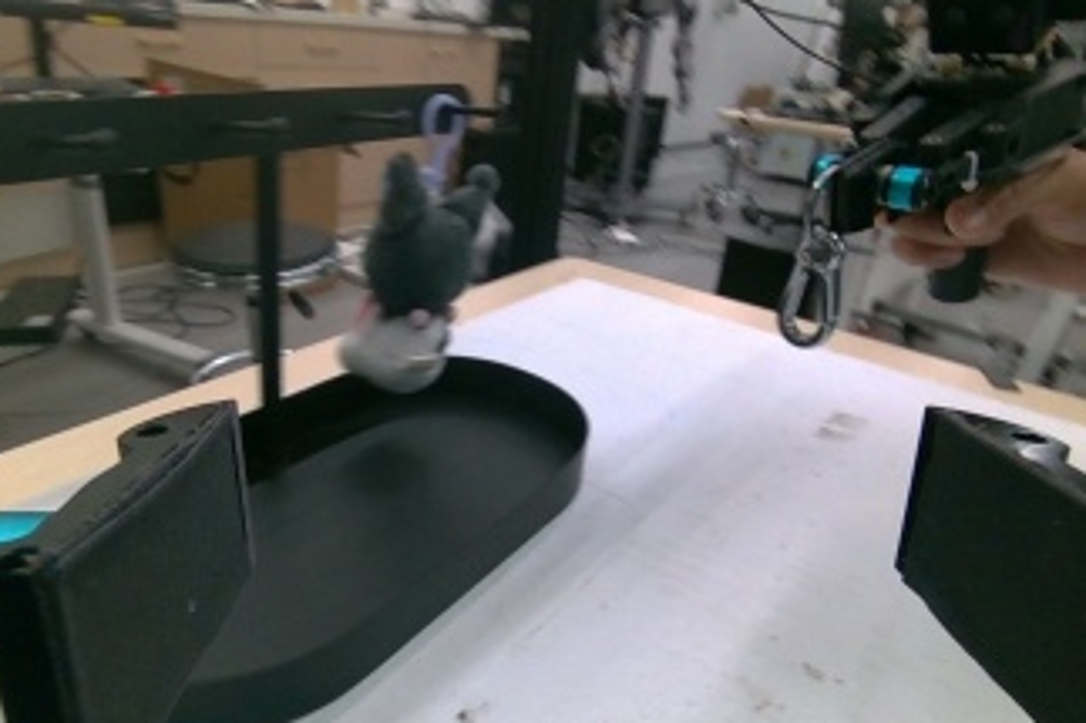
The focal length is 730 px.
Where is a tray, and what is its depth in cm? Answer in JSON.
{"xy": [408, 485], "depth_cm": 39.7}
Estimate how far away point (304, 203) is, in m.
2.179
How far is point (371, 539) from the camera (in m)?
0.355
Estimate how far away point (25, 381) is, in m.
1.772
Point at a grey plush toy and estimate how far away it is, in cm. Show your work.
Position in the image: (425, 233)
Edge pixels: (364, 256), (464, 286)
Size in pixels = sqrt((464 - 364)^2 + (286 - 256)^2) = 104 px
Real size: about 5.5 cm
Distance from the camera = focal length * real size / size in pixels = 730 * 5.5 / 104 = 38.6 cm
